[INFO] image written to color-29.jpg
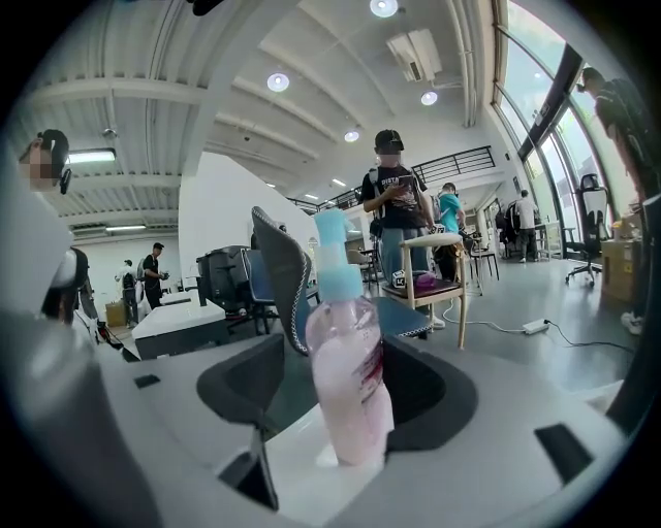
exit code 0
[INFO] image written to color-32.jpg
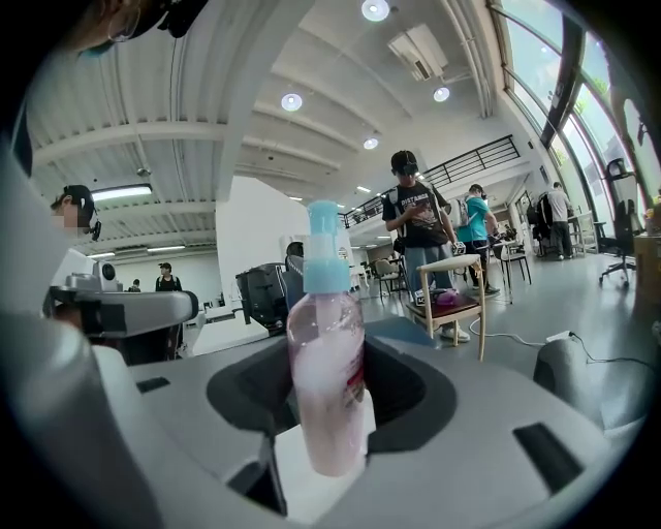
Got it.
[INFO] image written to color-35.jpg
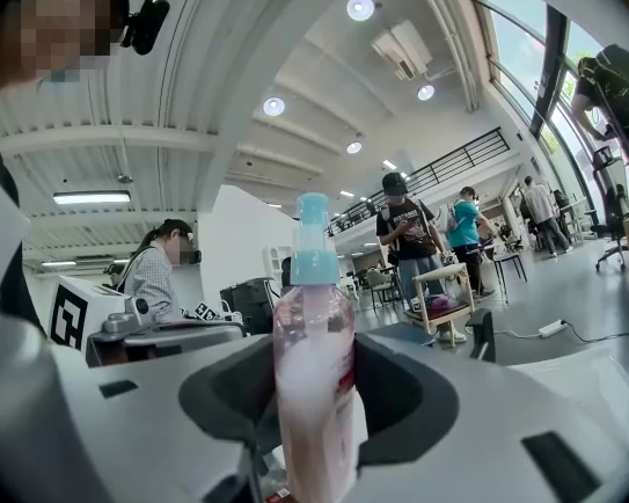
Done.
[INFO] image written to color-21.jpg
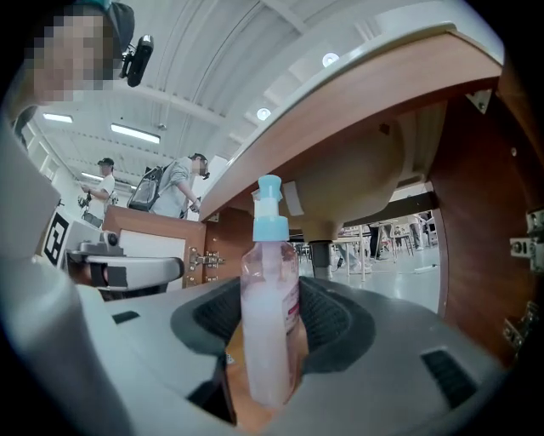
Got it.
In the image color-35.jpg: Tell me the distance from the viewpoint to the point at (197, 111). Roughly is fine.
1.2m.
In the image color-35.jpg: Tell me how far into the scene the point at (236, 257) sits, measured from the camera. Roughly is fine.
3.2m.
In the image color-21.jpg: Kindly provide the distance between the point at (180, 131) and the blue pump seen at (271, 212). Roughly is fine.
3.2m.
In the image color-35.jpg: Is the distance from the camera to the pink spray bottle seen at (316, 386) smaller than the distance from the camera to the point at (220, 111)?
Yes.
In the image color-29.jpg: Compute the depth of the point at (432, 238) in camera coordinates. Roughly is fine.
0.6m.
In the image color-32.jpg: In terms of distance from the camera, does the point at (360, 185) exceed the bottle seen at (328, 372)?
Yes.
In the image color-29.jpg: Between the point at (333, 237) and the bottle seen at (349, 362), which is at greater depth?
The point at (333, 237).
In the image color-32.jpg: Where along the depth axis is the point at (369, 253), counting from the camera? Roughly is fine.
8.1m.
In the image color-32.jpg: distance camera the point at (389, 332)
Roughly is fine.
0.6m.
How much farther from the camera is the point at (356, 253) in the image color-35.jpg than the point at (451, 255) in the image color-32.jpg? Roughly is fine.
7.1m.
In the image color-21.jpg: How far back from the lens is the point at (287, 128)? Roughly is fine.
0.1m.
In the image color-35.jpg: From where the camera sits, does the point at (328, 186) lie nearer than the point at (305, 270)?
No.
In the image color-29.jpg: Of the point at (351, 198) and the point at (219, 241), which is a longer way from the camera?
The point at (351, 198).
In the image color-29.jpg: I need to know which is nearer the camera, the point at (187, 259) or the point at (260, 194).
The point at (187, 259).
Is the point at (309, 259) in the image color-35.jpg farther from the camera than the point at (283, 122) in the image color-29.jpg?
No.
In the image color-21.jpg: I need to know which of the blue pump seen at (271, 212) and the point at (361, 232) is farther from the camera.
The point at (361, 232).
